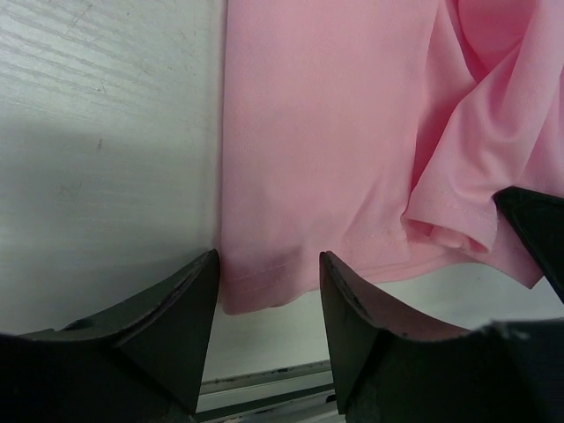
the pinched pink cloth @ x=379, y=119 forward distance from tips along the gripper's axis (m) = 0.072
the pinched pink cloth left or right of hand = right
